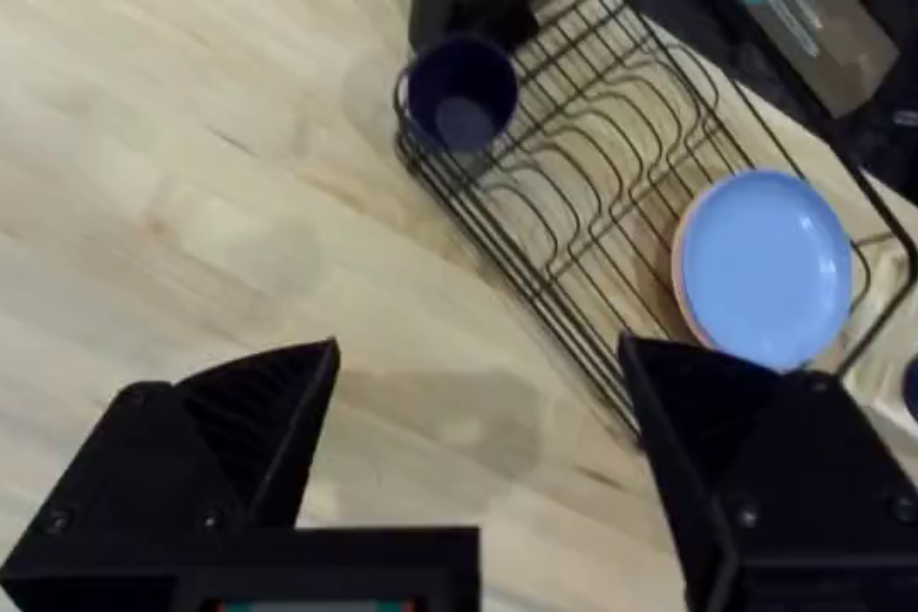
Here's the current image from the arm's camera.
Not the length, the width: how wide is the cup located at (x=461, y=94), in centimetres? 8.3 cm.
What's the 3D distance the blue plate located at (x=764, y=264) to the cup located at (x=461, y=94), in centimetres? 31.1 cm.
